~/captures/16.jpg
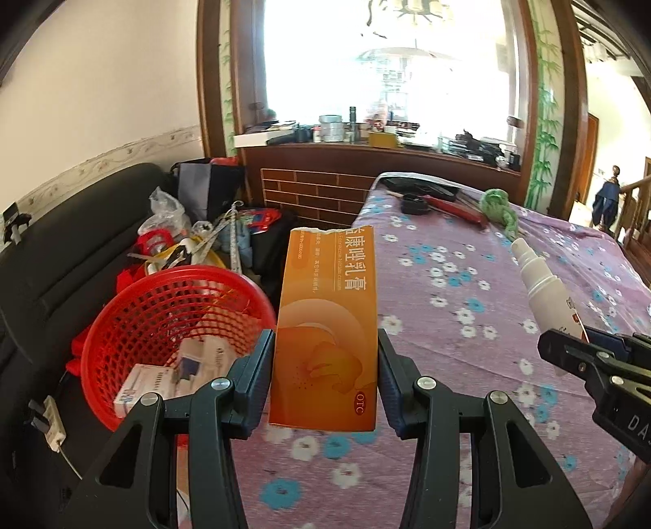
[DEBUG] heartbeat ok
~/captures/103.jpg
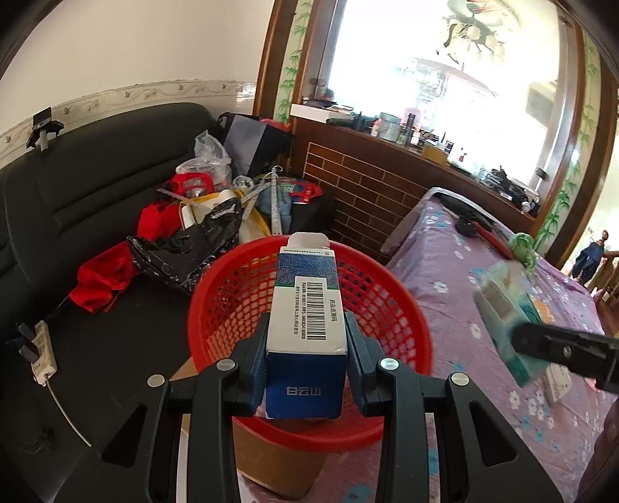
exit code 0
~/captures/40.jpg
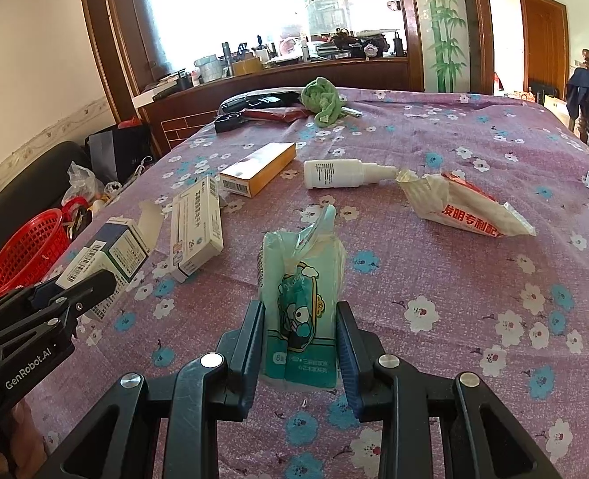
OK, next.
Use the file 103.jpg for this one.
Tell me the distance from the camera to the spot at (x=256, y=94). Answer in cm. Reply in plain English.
Estimated at 104.5 cm.
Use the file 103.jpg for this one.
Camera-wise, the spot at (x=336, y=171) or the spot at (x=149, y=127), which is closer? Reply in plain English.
The spot at (x=149, y=127).
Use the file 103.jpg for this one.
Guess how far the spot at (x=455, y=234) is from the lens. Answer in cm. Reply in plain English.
Around 46.0 cm.
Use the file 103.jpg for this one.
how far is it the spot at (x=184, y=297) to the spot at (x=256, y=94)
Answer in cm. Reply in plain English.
About 108.8 cm, straight-line.
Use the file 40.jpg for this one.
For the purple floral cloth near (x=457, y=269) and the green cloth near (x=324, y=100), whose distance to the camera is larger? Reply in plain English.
The green cloth, I'd say.
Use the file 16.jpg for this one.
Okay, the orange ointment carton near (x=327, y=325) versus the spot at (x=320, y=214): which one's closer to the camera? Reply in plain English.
Going with the orange ointment carton near (x=327, y=325).
